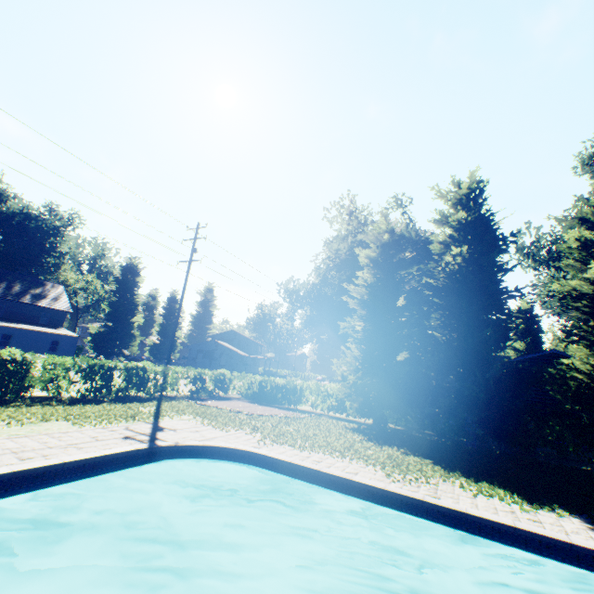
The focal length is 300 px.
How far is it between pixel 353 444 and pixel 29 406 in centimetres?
1188

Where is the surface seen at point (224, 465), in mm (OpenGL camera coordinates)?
(-2141, -4950, -8727)

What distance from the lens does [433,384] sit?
1495 cm

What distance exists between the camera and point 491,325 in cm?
1388

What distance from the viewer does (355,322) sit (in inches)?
644

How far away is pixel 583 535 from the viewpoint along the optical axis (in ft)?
19.2

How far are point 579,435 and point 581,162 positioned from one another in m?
26.2

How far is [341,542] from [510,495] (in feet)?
14.7

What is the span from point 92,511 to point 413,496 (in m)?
7.23

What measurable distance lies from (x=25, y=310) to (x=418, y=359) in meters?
49.9

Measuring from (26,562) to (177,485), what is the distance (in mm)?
3214

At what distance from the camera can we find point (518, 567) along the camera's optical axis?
567cm

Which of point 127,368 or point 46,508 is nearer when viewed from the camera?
point 46,508

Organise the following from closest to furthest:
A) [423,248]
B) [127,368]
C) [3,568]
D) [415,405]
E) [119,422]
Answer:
[3,568], [119,422], [415,405], [127,368], [423,248]

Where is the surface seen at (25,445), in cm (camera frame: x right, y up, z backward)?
(-635, -346, -695)

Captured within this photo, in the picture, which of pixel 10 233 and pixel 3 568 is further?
pixel 10 233

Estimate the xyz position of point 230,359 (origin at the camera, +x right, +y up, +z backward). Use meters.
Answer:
(-13.36, -12.62, -59.81)

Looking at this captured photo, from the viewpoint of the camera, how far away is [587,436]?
1112cm

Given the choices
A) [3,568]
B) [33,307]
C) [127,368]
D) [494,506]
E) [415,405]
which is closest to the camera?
[3,568]

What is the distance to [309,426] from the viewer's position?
13.8 meters

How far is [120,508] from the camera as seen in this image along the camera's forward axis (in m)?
7.23

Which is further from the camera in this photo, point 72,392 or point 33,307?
point 33,307

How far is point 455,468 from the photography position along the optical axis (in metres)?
9.54
